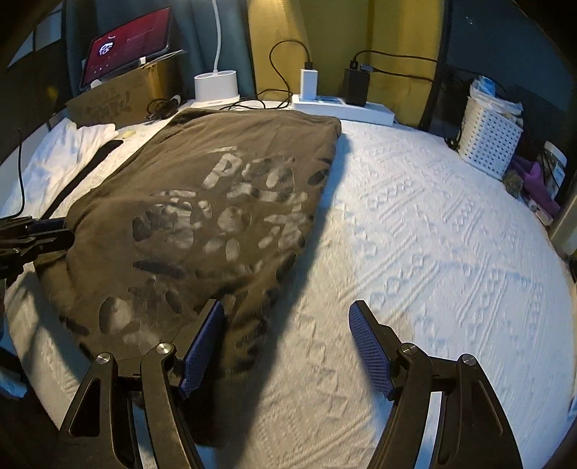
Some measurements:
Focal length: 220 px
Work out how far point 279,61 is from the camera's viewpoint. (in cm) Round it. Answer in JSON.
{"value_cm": 32}
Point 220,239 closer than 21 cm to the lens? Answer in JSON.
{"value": true}
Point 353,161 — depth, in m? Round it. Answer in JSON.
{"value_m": 0.24}
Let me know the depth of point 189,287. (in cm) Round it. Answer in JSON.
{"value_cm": 13}
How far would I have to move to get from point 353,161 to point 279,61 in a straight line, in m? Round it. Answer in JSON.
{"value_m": 0.28}
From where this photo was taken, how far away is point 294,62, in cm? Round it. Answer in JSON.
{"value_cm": 31}
